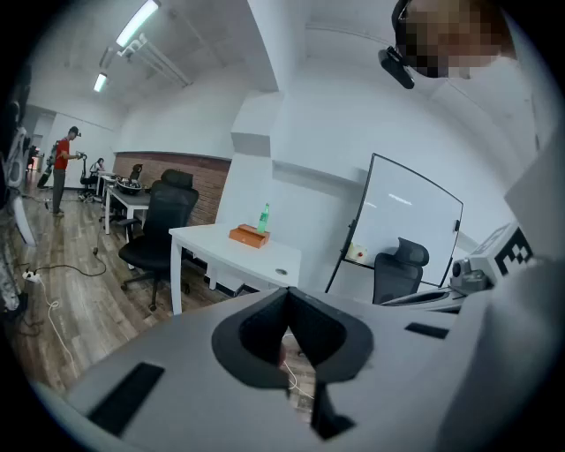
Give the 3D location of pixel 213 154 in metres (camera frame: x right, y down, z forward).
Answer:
(-0.817, -0.820, 1.337)

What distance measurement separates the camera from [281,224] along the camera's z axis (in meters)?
1.365

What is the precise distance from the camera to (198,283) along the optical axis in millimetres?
1264

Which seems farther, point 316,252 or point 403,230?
point 316,252

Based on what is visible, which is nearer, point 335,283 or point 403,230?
point 403,230

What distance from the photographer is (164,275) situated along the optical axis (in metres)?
0.821

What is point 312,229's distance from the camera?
1312mm

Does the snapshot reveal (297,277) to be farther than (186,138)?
No

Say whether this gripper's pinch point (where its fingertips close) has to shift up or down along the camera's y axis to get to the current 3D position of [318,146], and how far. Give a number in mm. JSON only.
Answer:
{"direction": "up", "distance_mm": 759}

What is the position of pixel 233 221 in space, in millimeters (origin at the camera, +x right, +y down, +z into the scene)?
(-492, -33, 1260)

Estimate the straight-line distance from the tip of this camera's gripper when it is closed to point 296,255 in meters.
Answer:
0.917

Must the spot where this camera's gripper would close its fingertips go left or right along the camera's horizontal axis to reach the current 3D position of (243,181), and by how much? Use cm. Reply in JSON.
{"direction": "left", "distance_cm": 39.6}

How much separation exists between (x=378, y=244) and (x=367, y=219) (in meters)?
0.221

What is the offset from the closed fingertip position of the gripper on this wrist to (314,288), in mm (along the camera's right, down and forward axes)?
(331, 643, 1241)

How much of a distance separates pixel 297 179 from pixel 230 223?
2.613 feet

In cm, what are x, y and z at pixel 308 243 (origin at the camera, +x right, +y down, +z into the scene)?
(25.3, 19.0, 132.9)

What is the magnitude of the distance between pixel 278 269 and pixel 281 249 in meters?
0.358

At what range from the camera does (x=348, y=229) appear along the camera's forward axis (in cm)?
124.1

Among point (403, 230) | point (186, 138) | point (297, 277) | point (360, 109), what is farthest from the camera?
point (186, 138)

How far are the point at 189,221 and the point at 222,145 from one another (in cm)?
110.4

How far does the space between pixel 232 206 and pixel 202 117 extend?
1.391 metres

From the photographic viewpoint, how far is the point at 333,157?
1.075m

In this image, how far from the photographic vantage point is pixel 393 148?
37.46 inches

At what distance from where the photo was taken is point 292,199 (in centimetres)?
132.4

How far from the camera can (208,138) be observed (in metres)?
1.337

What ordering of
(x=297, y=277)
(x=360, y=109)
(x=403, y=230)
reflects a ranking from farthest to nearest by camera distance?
(x=360, y=109), (x=403, y=230), (x=297, y=277)

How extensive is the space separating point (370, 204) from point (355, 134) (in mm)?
693
